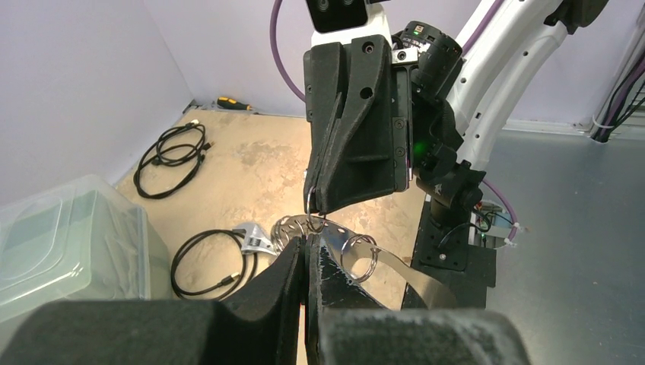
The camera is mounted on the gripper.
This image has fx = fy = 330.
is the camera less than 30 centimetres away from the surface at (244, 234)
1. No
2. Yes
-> 1.
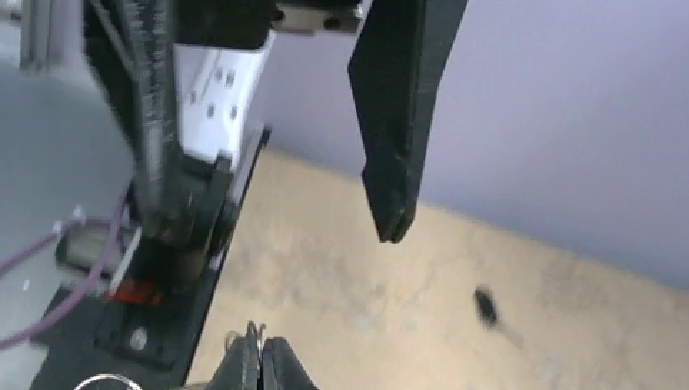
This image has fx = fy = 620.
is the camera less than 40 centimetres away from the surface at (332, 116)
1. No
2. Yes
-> 1.
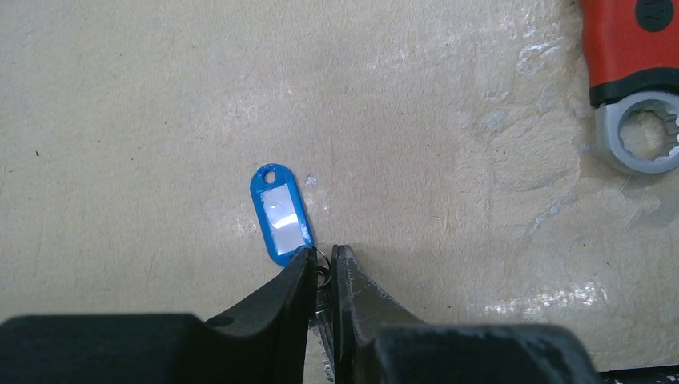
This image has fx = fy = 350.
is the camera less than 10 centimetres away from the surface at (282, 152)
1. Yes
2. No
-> 2.
